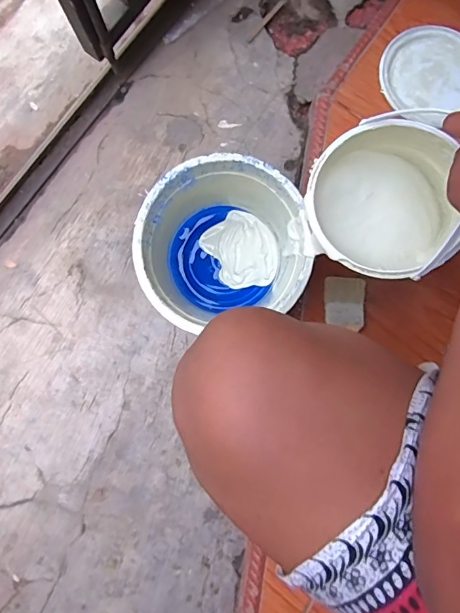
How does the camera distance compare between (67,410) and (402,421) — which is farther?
(67,410)

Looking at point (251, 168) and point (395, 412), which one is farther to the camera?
point (251, 168)

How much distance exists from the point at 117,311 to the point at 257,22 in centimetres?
59.6

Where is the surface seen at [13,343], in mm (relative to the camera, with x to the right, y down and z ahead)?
(-359, 57, 733)

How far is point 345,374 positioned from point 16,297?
62.1 centimetres

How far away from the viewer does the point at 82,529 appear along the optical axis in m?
0.730

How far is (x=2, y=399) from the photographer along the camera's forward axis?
734mm

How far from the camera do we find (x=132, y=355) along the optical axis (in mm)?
735

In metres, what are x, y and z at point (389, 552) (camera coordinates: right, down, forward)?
(0.094, 0.142, 0.282)

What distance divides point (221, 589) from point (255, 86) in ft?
2.744

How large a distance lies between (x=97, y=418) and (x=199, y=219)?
364 millimetres

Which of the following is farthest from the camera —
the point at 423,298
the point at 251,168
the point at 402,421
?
the point at 423,298

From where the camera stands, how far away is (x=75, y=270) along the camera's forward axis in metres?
0.739

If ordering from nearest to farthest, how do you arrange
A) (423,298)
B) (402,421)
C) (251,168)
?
(402,421) → (251,168) → (423,298)

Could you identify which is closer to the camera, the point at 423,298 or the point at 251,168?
the point at 251,168

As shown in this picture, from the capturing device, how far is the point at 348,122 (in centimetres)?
70.3

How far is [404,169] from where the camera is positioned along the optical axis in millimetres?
594

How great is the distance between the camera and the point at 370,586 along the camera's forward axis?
288mm

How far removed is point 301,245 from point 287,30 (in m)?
0.493

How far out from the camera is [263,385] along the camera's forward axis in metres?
0.275

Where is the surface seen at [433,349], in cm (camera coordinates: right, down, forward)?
(31.4, 6.1, 69.6)

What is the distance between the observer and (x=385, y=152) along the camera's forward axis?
585 millimetres

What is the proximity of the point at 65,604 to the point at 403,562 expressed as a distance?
64.0 cm
